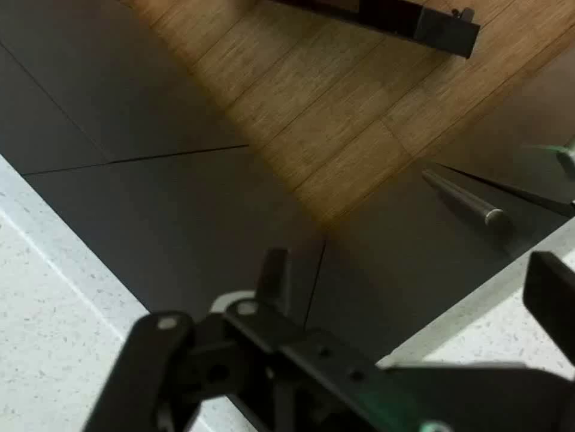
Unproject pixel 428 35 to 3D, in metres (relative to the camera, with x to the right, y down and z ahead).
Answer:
(0.325, -0.414, 0.989)

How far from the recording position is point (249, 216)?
73.6 centimetres

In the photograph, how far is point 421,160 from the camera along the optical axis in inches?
42.72

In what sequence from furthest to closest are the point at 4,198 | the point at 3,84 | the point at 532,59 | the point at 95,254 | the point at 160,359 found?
the point at 532,59 → the point at 3,84 → the point at 95,254 → the point at 4,198 → the point at 160,359

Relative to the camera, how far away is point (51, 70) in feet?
1.684

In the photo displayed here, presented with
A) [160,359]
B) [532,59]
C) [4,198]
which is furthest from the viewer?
[532,59]

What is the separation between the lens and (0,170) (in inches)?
12.09

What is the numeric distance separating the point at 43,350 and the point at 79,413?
0.048 m

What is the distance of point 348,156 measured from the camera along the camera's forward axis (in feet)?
3.860

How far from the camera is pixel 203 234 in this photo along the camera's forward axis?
536 mm

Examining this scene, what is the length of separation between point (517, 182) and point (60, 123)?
44.0 centimetres

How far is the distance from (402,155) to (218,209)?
2.196 ft

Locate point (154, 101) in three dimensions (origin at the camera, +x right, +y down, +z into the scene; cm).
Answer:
(-22.2, -19.2, 75.9)

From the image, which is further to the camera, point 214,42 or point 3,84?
point 214,42

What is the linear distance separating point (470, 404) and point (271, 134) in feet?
3.762

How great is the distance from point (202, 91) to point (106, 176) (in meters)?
0.788

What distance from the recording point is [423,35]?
0.991 m

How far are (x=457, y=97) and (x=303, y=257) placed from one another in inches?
24.47

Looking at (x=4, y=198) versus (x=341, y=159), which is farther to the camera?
(x=341, y=159)

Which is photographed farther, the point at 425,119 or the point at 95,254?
the point at 425,119

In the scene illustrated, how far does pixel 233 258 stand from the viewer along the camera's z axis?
1.839ft

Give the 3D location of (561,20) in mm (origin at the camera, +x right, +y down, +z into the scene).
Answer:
(670, -478, 1027)

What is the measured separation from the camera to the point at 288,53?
1.150 meters
